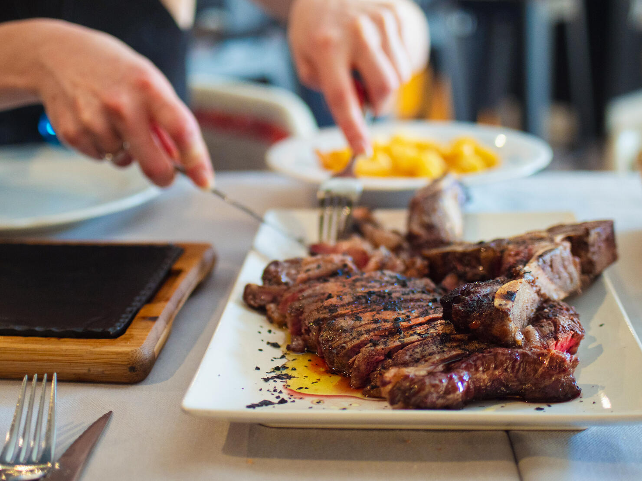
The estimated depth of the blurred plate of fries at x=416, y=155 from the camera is 717 mm.
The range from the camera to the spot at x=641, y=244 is 612 mm.
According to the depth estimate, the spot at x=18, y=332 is 488 mm from the camera.
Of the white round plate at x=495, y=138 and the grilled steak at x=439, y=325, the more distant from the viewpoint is the white round plate.
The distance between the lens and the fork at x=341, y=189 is 633 mm.
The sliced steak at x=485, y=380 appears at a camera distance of 435 mm.
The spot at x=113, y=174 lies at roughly 766 mm from the camera.
